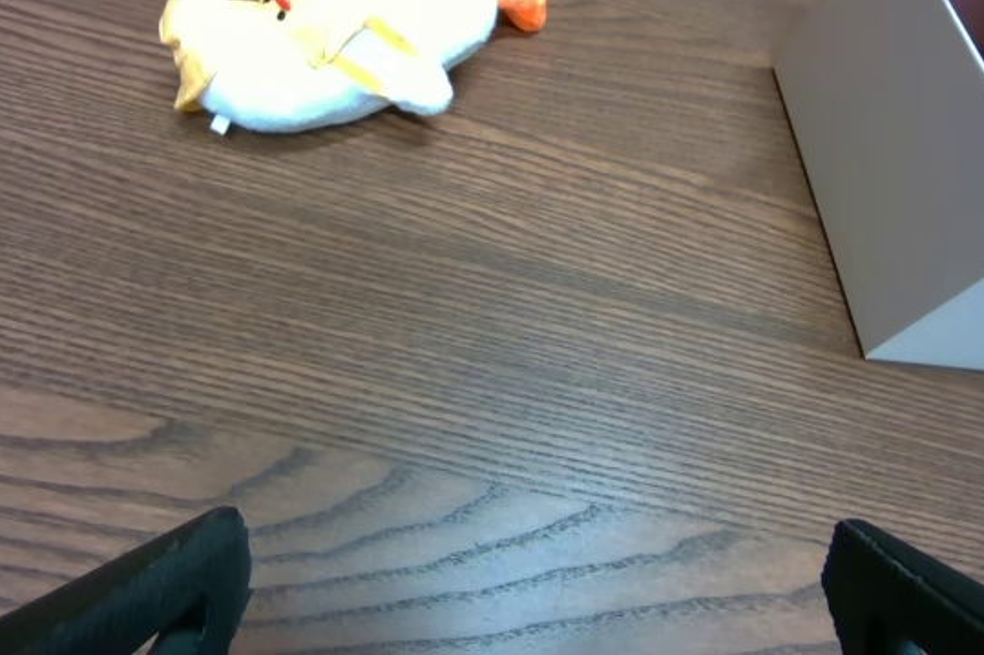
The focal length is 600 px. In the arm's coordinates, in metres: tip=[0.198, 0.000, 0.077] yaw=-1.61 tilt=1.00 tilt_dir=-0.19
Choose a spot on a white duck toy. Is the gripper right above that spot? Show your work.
White duck toy: pixel (293, 62)
Spot straight below the gripper: (468, 595)
Error right in the picture ≈ -0.080 m
Error up in the picture ≈ 0.171 m
Picture right, in the arm's axes = (cos(yaw), sin(yaw)) = (cos(-1.61), sin(-1.61)) = (-0.039, -0.999)
Picture up, in the arm's axes = (-sin(yaw), cos(yaw)) = (0.999, -0.039)
Move = error right · picture right + error up · picture up = -0.080 · (-0.039, -0.999) + 0.171 · (0.999, -0.039) = (0.174, 0.073) m
Goal = tip + move = (0.198, 0.000) + (0.174, 0.073) = (0.372, 0.073) m
Length of the move = √(0.174² + 0.073²) = 0.189 m
Lined up (within 0.02 m)? 0.189 ≥ 0.02, so no
